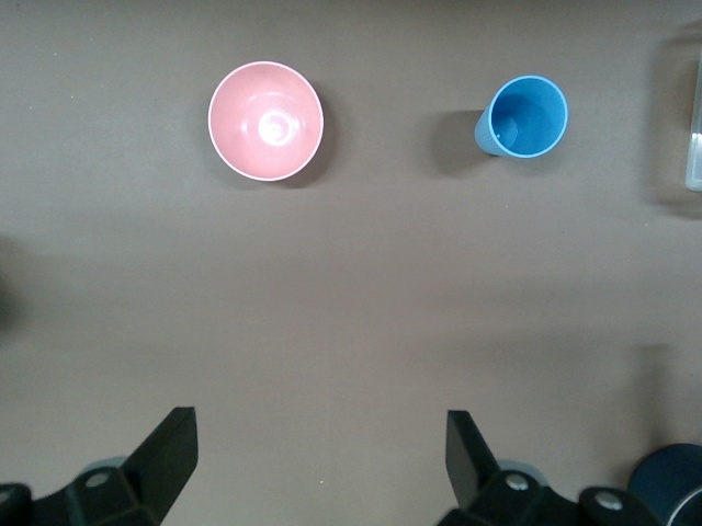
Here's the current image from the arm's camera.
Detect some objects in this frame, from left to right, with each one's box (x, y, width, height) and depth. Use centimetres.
- pink bowl: [208, 61, 116, 120], 53.8 cm
- light blue cup: [475, 76, 93, 82], 50.6 cm
- dark blue cup: [627, 444, 75, 82], 54.1 cm

